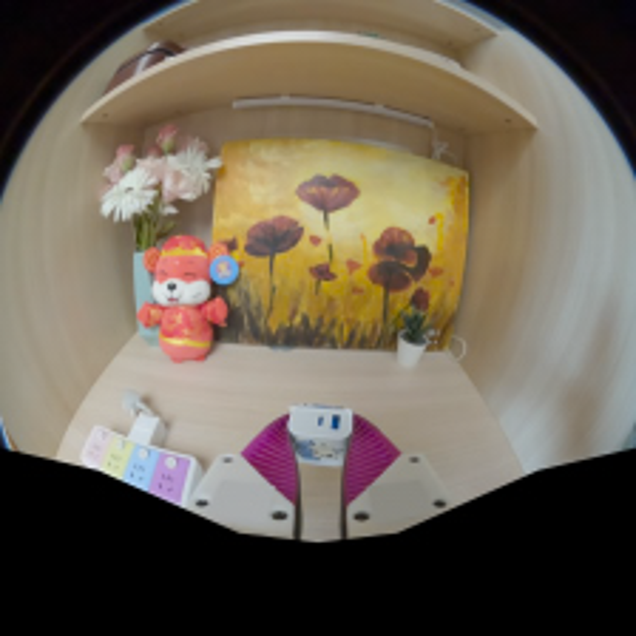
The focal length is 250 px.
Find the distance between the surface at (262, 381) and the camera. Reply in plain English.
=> I'd say 40cm.
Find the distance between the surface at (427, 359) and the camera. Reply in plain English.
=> I'd say 49cm.
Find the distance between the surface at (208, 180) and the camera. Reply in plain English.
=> I'd say 36cm.
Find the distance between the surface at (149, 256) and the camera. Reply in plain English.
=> I'd say 36cm.
